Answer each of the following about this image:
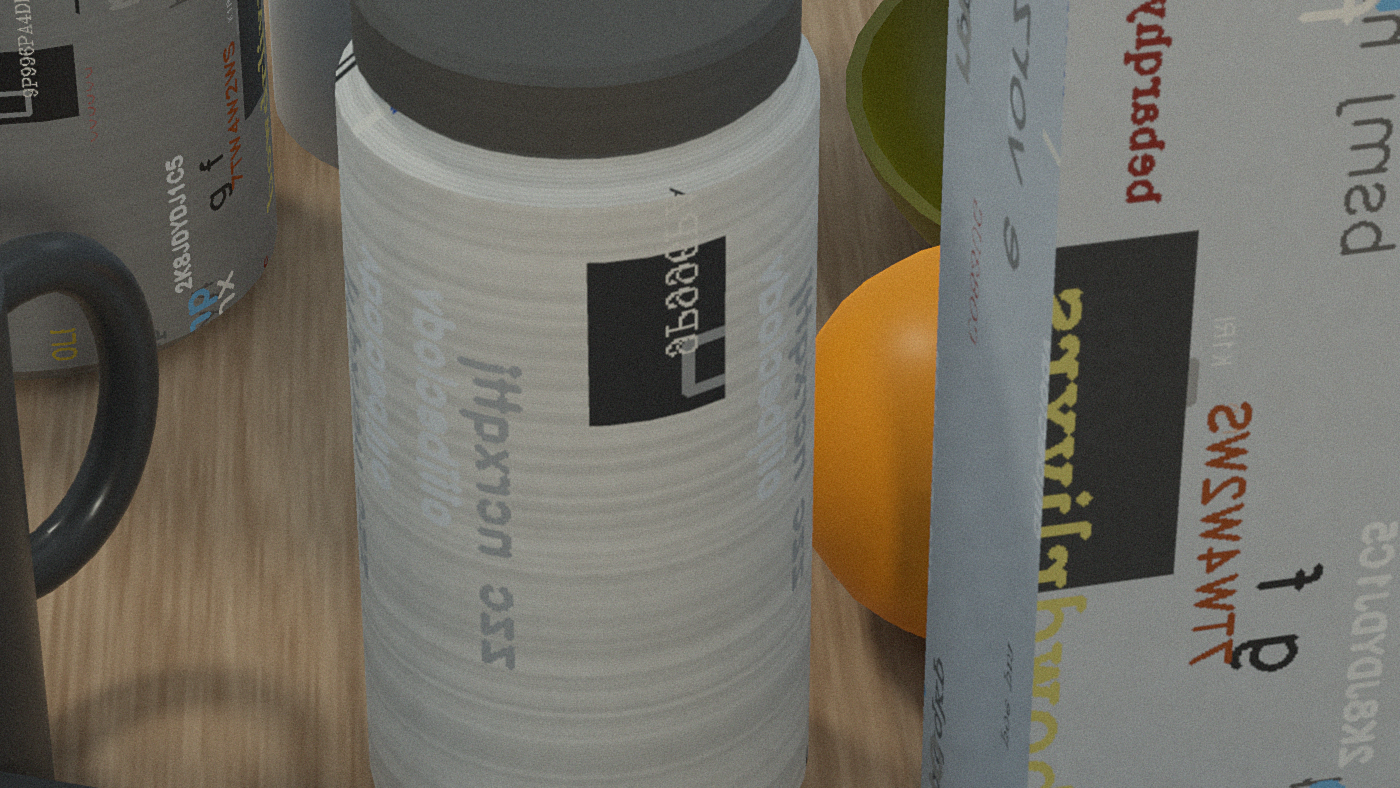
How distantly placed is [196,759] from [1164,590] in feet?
0.593

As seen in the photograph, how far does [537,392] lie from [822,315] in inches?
7.93

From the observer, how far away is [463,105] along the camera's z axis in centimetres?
65.1

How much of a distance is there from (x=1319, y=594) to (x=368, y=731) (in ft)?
0.534

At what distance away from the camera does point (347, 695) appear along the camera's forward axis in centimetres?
77.5

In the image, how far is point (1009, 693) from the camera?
682mm

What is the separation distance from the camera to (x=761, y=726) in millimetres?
724

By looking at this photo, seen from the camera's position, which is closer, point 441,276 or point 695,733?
point 441,276

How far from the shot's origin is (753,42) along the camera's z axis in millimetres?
655

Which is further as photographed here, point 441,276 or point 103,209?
point 103,209

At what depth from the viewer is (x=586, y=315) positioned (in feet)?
2.178

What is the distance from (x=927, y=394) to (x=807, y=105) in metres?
0.087

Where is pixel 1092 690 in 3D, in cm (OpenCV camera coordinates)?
(5.6, 4.3, 67.1)

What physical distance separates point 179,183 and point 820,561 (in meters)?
0.134

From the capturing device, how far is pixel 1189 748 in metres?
0.681

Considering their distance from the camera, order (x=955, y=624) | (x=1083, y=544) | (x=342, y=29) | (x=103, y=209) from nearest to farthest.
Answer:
(x=1083, y=544) < (x=955, y=624) < (x=103, y=209) < (x=342, y=29)

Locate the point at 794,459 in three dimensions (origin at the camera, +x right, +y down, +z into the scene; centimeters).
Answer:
(1.4, 1.0, 70.4)

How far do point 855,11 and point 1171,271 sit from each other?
335 millimetres

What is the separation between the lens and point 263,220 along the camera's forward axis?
0.864 m

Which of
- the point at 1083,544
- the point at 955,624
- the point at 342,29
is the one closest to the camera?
the point at 1083,544

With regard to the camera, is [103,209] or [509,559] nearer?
[509,559]

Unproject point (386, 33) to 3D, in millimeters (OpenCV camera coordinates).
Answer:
(-44, -51, 657)

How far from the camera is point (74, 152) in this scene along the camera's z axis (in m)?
0.818
